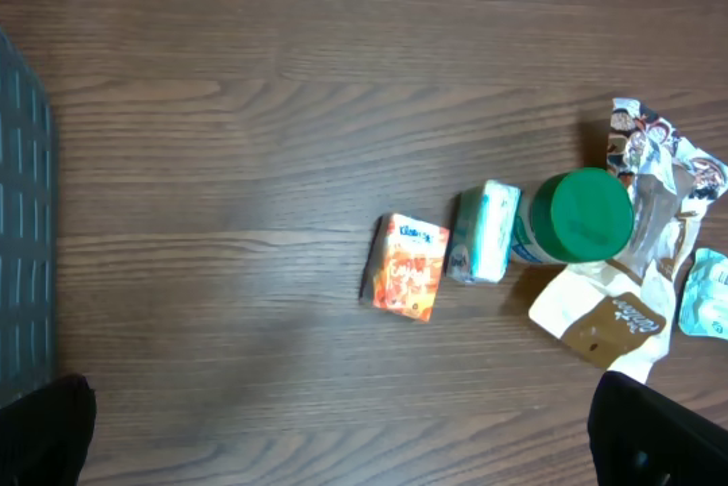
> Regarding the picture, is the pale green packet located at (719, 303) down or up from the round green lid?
Down.
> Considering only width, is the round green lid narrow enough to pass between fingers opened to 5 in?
Yes.
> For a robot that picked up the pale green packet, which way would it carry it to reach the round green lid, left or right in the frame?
Left.
